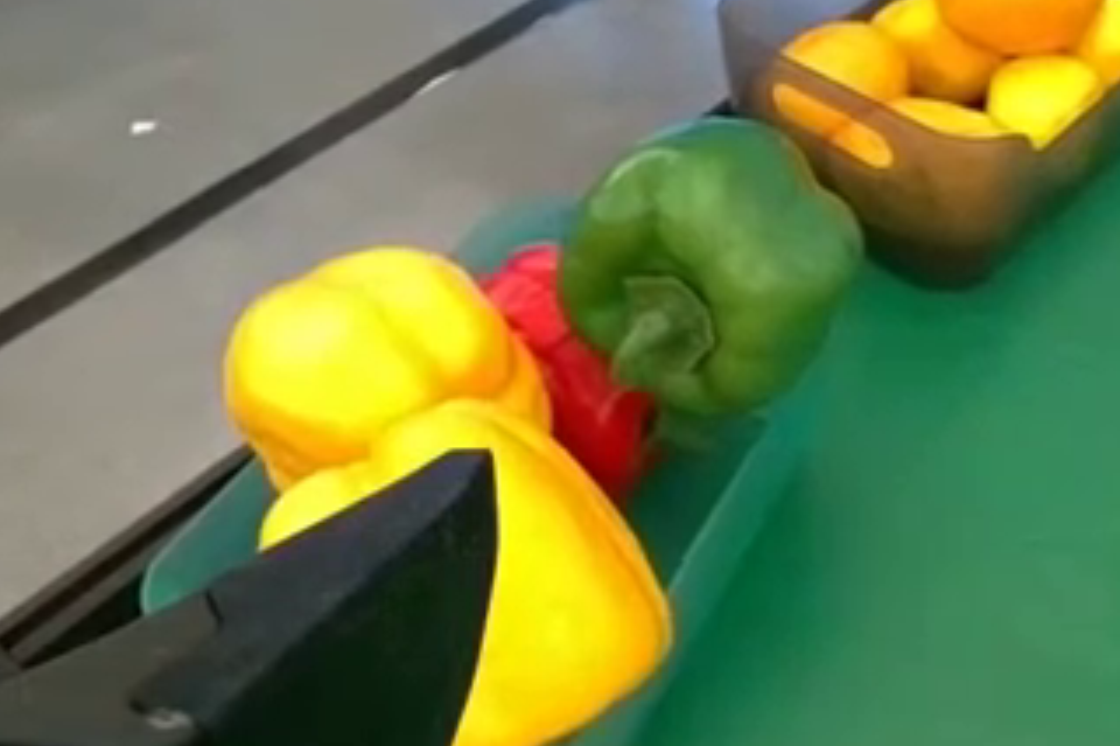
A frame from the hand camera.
the green pepper at pixel 715,246 camera depth = 11.2 inches
the green pepper at pixel 715,246 real width = 2.8 inches
